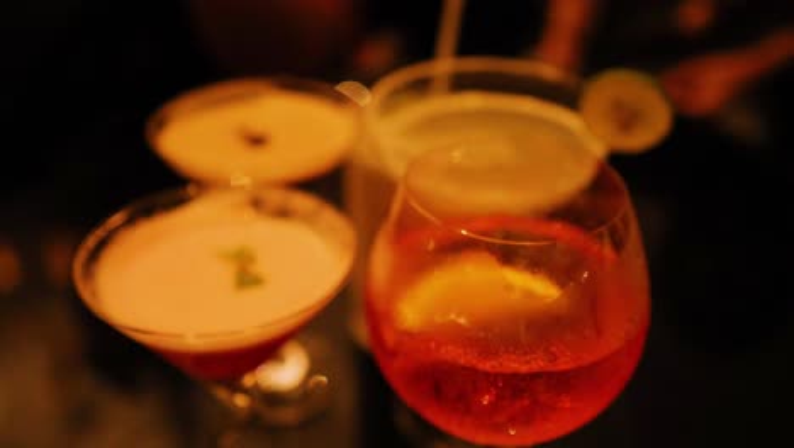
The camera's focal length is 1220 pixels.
Depth estimate for the lime garnish at pixel (626, 109), please.
Answer:
~44.4 cm.
The cocktail glass at pixel (464, 117) from the glass base at pixel (279, 387), distance?
Answer:
~14.2 cm.
Give me the direct distance from the glass rim at pixel (173, 201) to the lime garnish at pixel (626, 109).
Answer:
~19.4 cm.
Depth of the martini glass at pixel (223, 289) from the viewer?
Answer:
~47.4 cm.
Work out how far the martini glass at pixel (223, 289) is from the spot at (24, 99).
Answer:
~32.9 cm.
Estimate how far from the lens the glass base at pixel (279, 387) is.
Answer:
~53.3 cm.
